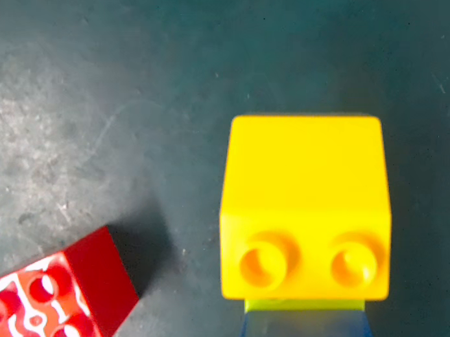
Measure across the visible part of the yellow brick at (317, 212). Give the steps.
True span: about 3.7 cm
Edge pixels: (220, 212), (391, 212)
Span in the image = 391 - 220 = 171 px
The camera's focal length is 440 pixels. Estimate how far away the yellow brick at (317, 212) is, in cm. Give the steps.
Depth = focal length * true span / span in the image = 440 * 3.7 / 171 = 9.5 cm
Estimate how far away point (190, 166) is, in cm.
18.0
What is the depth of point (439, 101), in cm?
19.0
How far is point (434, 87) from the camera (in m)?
0.189
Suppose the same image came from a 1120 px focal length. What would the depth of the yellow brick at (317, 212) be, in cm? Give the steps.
Depth = focal length * true span / span in the image = 1120 * 3.7 / 171 = 24.2 cm
